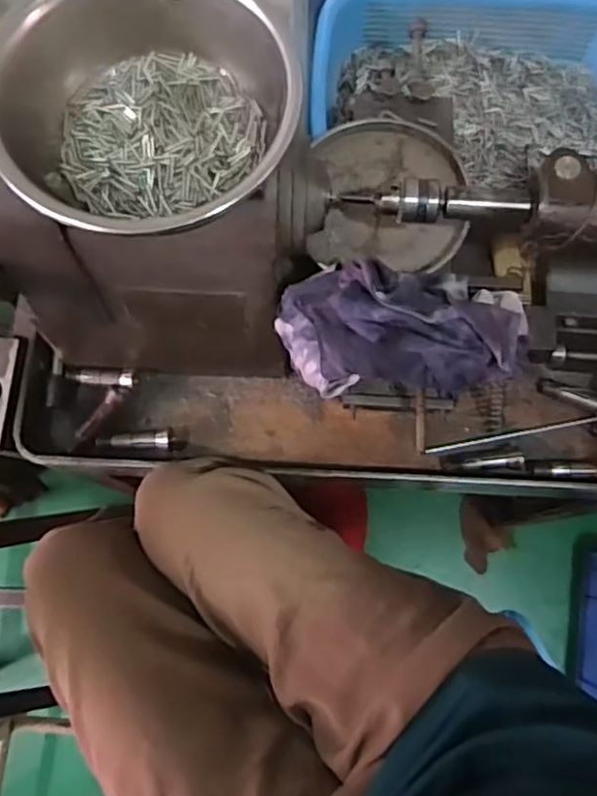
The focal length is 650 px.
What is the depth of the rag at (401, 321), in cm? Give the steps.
Edge pixels: (277, 331), (527, 324)
True span ≈ 17.9 cm
Span in the image = √((527 - 277)² + (331 - 324)²) = 250 px
Distance from the camera = focal length × true span / span in the image = 650 × 17.9 / 250 = 46.5 cm
